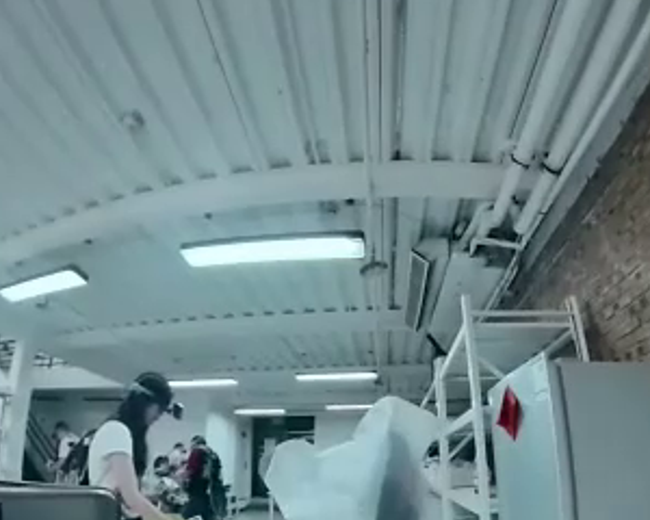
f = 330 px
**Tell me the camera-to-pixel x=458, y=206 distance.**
2.22 metres

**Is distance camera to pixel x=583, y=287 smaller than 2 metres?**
Yes

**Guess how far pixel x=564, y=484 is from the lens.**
0.54 metres

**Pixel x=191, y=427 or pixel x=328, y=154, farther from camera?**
Pixel x=191, y=427

